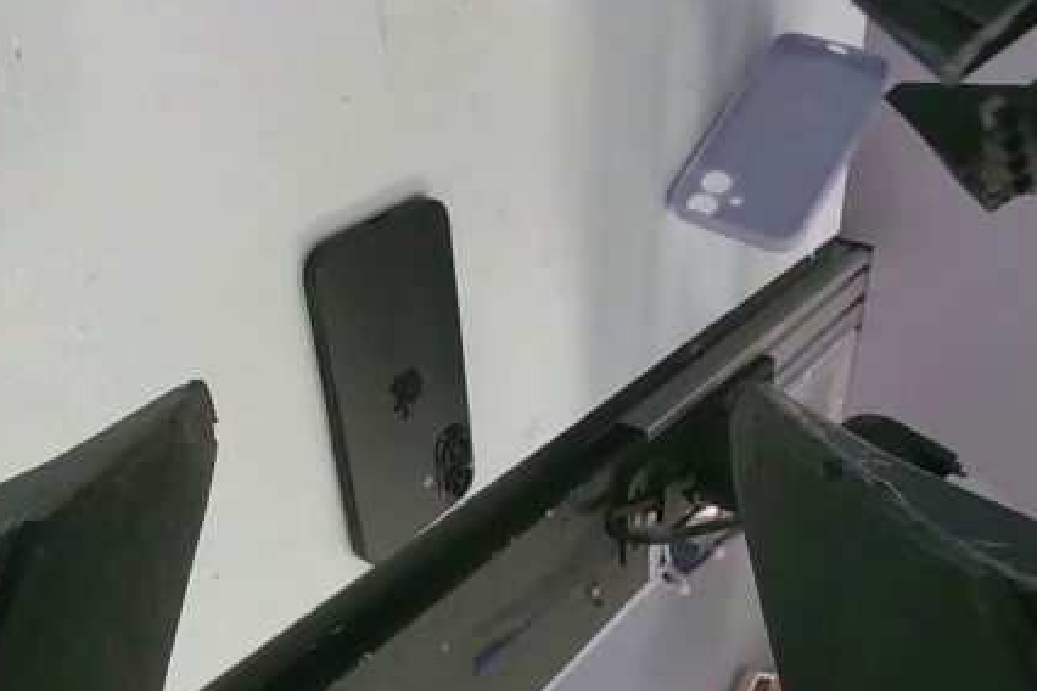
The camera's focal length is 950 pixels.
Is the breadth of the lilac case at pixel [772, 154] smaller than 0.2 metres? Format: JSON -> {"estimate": true}
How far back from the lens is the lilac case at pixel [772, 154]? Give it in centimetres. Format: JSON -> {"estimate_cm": 53.7}
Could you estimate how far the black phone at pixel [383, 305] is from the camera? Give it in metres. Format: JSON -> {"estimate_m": 0.365}
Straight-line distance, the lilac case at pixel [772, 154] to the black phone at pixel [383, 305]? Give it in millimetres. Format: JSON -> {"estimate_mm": 278}
